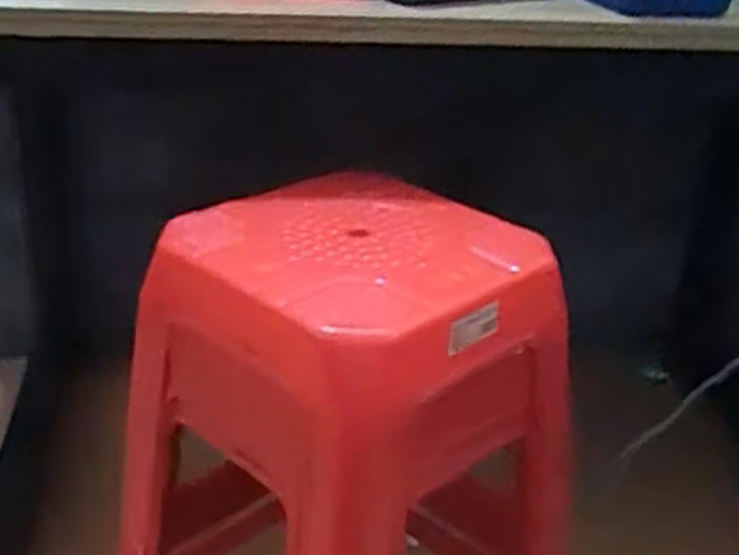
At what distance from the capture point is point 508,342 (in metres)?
0.782

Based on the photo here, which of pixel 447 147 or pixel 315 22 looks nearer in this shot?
pixel 315 22

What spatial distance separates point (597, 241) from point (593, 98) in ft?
0.980

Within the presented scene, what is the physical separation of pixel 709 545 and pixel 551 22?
0.861 meters

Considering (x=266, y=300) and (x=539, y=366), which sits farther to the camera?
(x=539, y=366)

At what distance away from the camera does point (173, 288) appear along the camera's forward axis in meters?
0.790

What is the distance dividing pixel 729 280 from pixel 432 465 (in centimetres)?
71.9

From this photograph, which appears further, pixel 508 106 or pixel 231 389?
pixel 508 106

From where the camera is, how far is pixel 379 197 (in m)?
0.893

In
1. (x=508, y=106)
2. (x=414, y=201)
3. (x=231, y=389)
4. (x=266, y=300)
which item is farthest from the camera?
(x=508, y=106)

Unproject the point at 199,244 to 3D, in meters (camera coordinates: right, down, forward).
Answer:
(-0.142, -0.028, 0.778)

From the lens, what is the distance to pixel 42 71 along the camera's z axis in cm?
87.8

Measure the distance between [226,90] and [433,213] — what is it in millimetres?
251

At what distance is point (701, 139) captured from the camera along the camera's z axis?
1.111 metres

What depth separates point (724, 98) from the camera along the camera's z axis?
103.8 cm

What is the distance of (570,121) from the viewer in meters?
1.055

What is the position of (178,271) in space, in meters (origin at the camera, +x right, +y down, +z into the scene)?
(-0.159, -0.005, 0.778)

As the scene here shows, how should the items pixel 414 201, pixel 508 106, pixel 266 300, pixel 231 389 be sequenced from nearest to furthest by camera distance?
pixel 266 300, pixel 231 389, pixel 414 201, pixel 508 106

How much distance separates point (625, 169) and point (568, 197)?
7.8 cm

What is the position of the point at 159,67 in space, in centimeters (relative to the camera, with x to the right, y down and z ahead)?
(-20.6, -20.6, 90.7)

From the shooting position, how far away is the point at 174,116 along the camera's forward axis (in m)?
0.951

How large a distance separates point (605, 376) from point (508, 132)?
554 mm

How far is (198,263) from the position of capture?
0.777 meters
